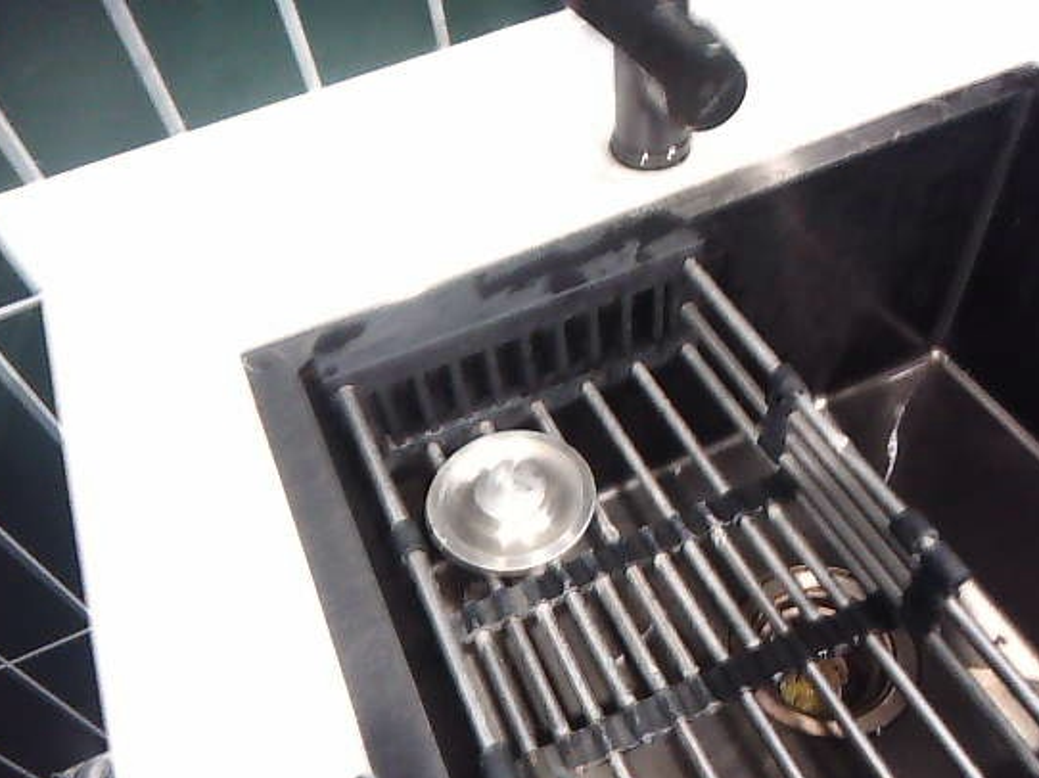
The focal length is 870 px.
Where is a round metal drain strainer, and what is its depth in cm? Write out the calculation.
Pixel: (514, 497)
Opposite edges: (426, 503), (595, 503)
Apparent span = 595 - 426 = 169 px
Physical span ~ 8.6 cm
Depth = focal length * physical span / apparent span = 870 * 8.6 / 169 = 44.3 cm
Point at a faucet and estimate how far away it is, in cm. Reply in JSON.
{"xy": [679, 81], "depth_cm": 40.2}
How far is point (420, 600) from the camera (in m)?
0.37
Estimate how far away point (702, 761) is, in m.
0.37
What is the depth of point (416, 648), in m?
0.36
